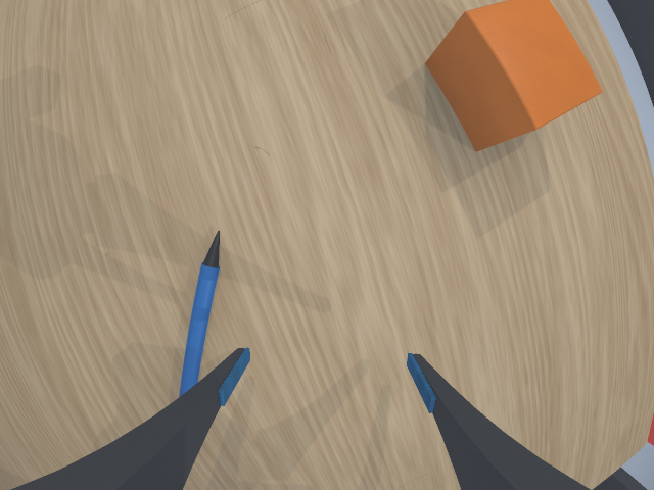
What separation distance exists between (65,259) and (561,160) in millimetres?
286

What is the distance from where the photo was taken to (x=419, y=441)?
0.163 meters

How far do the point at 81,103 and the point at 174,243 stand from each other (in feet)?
0.335

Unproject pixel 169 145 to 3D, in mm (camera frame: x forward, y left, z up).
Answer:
(143, 77, 48)

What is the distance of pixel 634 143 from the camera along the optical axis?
0.154 m

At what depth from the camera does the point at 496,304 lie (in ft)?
0.516

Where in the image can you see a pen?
(200,316)

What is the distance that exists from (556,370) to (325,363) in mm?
147

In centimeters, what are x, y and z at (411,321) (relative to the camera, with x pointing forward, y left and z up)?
(15.6, -4.1, -3.7)

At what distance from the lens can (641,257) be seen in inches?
6.34

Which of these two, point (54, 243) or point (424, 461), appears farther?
point (424, 461)

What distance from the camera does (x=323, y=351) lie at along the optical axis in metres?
0.155

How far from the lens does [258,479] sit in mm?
161

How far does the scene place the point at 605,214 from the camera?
0.157 m

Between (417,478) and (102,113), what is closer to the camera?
(102,113)

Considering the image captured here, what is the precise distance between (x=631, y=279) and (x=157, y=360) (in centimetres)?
30.4

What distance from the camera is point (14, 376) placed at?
150 millimetres

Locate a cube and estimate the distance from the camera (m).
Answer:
(511, 70), 0.096 m
